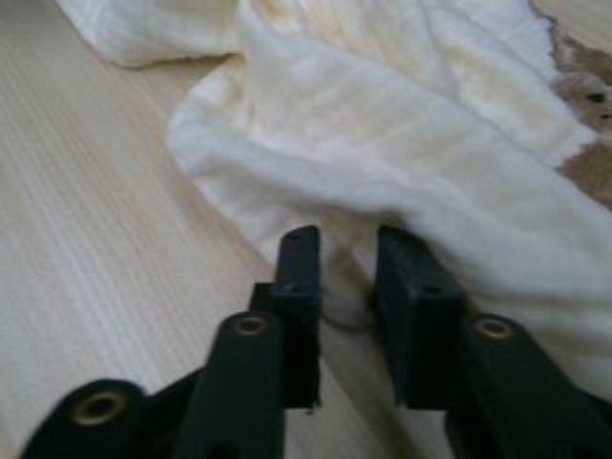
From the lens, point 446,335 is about 6.9 cm away.
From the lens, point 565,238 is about 7.4 cm away.
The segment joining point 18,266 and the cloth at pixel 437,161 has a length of 12.4 cm.
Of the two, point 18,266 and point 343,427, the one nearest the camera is point 343,427.
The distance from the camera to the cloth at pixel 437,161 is 8.5 cm.
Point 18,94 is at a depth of 15.3 cm.
